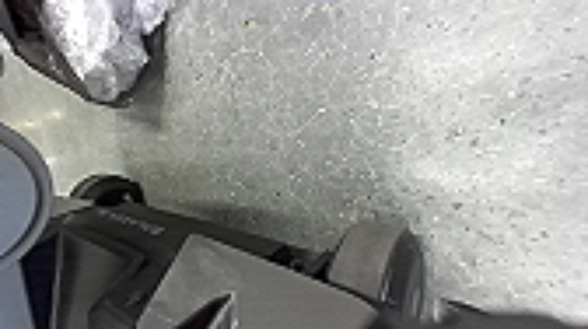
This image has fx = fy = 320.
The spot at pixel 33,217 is 28cm above the floor.
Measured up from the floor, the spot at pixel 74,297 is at 23cm.
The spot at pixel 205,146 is 0cm above the floor.
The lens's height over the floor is 36cm.
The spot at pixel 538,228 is 0cm above the floor.
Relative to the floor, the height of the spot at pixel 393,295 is 12cm.
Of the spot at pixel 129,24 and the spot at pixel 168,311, the spot at pixel 129,24 is lower.
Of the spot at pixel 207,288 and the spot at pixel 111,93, the spot at pixel 207,288 is higher.
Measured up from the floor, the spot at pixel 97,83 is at 11cm.
